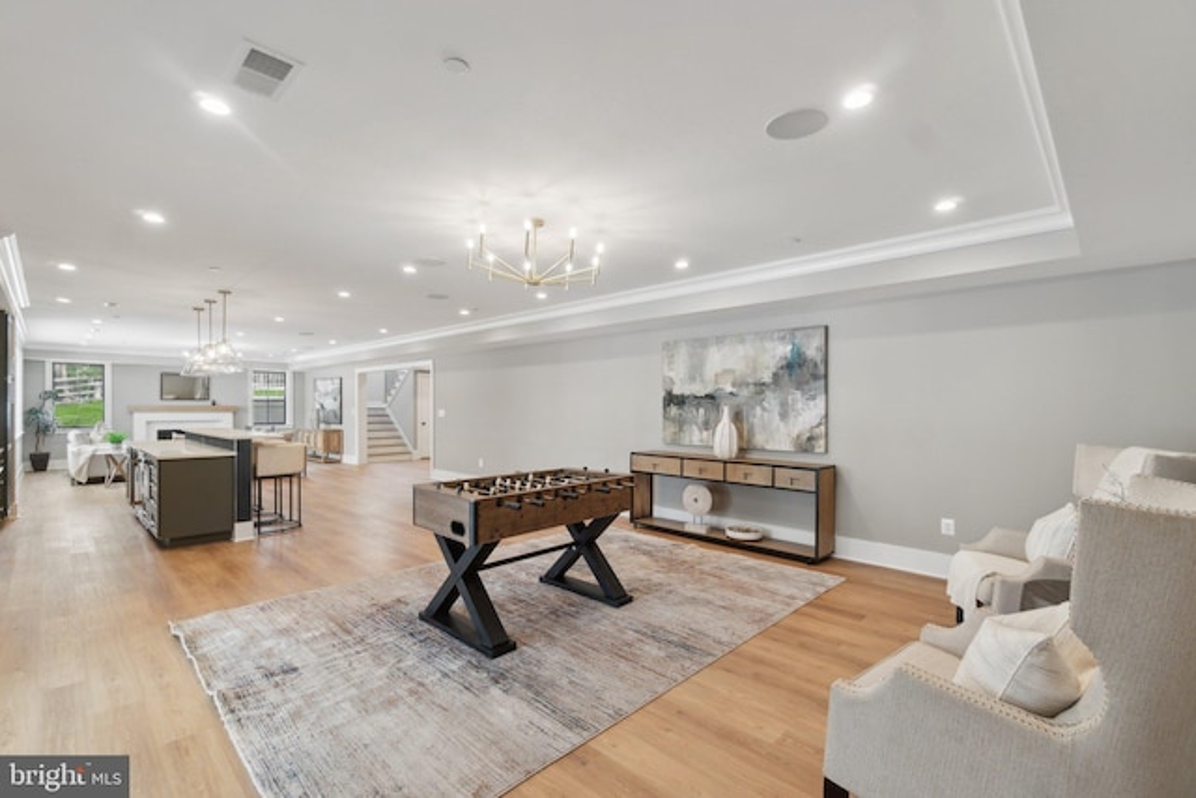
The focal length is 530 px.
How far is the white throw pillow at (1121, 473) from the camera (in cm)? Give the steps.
Opposite edges: (1141, 447), (1102, 499)
Real size ≈ 33.7 cm
Size in the image = √((1141 - 1102)² + (499 - 447)²) = 65 px
Distance = focal length × real size / size in the image = 530 × 33.7 / 65 = 274.8 cm
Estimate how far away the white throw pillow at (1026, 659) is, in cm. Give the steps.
Opposite edges: (957, 668), (1097, 668)
Real size ≈ 35.0 cm
Size in the image = 1097 - 957 = 140 px
Distance = focal length × real size / size in the image = 530 × 35.0 / 140 = 132.5 cm
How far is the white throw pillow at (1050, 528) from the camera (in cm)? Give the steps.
Opposite edges: (1067, 503), (1067, 561)
Real size ≈ 29.0 cm
Size in the image = 561 - 503 = 58 px
Distance = focal length × real size / size in the image = 530 × 29.0 / 58 = 265.0 cm
